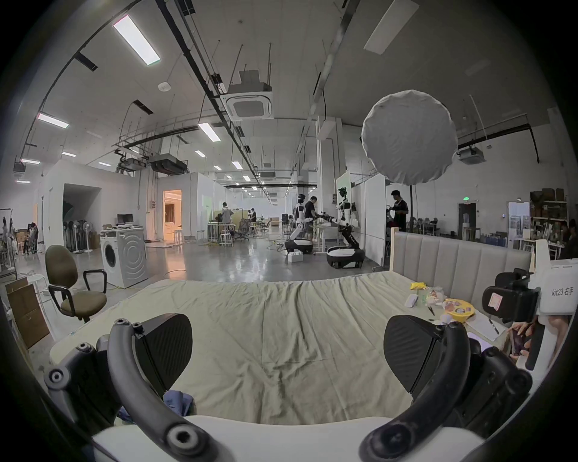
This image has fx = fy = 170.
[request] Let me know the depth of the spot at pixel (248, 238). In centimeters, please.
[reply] It's about 661.5 centimeters away.
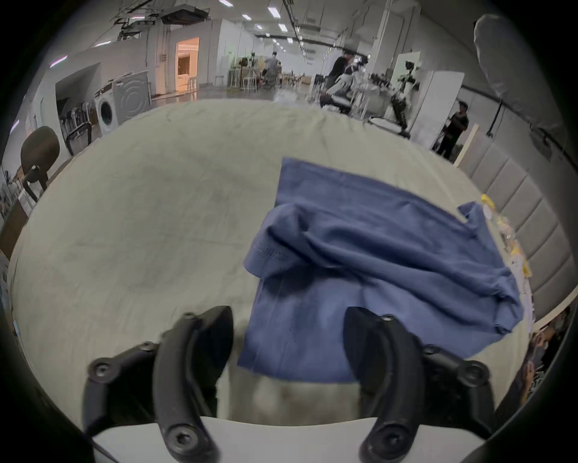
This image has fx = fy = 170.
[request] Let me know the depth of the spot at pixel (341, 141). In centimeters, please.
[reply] It's about 36.8 centimeters away.
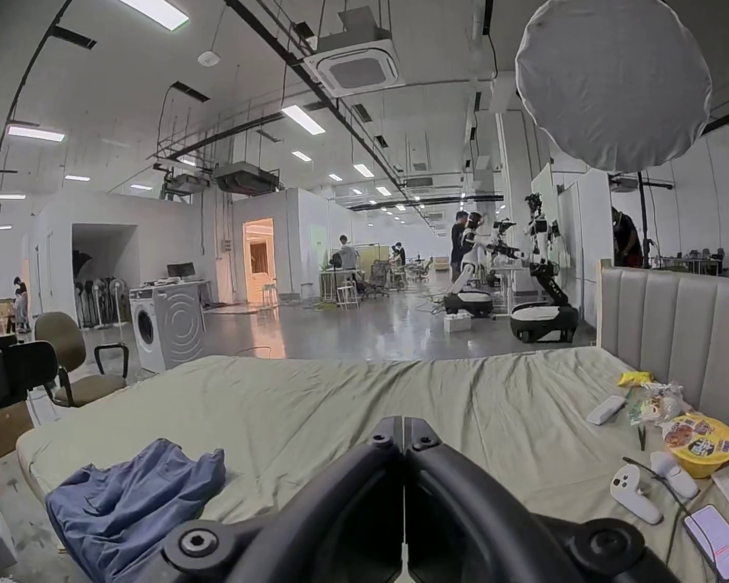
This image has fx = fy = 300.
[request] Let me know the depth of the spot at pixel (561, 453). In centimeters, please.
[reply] It's about 46.9 centimeters away.
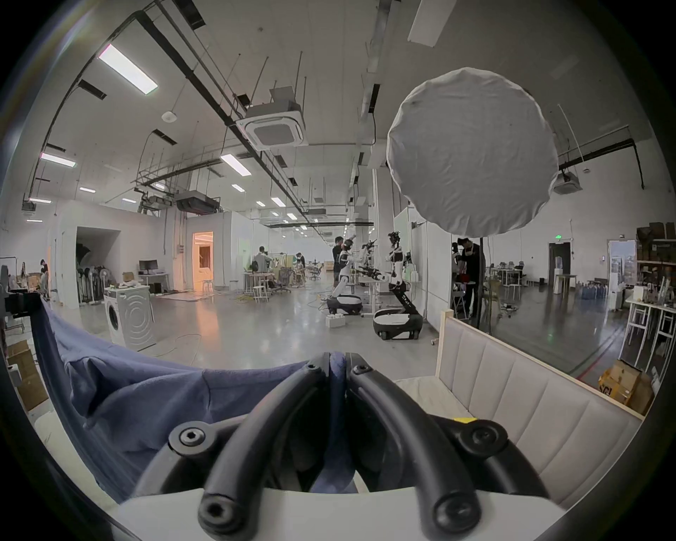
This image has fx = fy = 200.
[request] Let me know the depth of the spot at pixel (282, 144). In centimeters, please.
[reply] It's about 306.4 centimeters away.
